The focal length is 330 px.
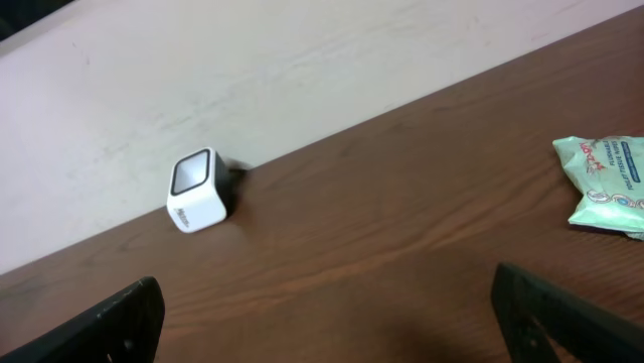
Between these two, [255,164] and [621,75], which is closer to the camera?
[621,75]

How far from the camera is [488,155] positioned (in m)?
0.39

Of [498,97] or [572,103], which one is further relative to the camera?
[498,97]

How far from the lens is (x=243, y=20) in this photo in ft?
1.69

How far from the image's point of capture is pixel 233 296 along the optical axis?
36.7 cm

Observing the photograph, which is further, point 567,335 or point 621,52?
point 621,52

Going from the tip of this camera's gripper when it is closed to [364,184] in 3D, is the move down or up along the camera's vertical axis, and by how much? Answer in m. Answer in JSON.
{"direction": "up", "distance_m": 0.030}

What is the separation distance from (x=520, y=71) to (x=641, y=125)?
22.8cm

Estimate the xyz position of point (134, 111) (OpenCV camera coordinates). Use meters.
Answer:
(-0.333, -0.123, 0.584)

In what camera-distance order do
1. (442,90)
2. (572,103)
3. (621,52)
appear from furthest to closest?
(442,90), (621,52), (572,103)

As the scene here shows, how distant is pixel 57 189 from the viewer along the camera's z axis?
664mm

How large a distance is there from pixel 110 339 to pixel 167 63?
1.860 feet

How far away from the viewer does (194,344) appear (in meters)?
0.33

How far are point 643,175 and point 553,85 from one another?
0.25 meters

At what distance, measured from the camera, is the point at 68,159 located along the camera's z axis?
631 mm

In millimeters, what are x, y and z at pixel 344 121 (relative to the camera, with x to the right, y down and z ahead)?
(47, -107, 602)

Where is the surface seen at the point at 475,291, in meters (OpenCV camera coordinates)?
(0.125, 0.089, 0.259)

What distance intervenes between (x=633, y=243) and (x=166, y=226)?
61.9 cm

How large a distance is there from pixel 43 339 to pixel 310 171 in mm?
474

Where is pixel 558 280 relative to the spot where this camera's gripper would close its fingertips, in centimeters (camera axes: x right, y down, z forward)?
(17.8, 4.0, 14.5)

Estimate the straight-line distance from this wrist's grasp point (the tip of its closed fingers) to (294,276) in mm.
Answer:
271

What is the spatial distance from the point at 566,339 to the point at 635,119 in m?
0.41

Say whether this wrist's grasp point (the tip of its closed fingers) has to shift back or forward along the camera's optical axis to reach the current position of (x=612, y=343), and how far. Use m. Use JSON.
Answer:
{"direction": "back", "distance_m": 0.038}

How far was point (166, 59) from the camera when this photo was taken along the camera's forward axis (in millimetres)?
541

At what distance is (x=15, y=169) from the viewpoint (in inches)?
25.26

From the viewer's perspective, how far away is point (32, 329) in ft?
1.59

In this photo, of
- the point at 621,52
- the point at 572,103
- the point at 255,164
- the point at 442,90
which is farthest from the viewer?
the point at 255,164
